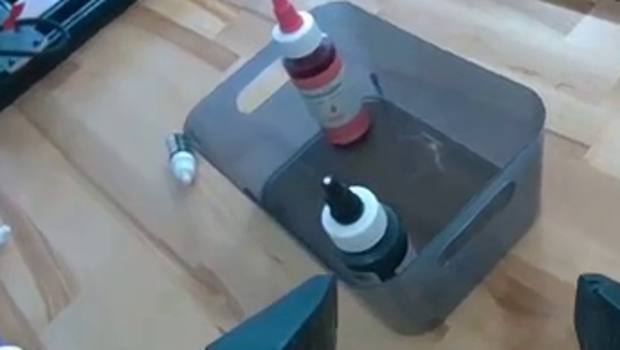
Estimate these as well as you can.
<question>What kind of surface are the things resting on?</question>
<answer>A light wooden surface.</answer>
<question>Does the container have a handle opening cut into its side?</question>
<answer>Yes, it does.</answer>
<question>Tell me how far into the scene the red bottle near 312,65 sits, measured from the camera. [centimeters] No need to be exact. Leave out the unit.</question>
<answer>37</answer>
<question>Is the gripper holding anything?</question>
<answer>No, the gripper's jaws are open and empty.</answer>
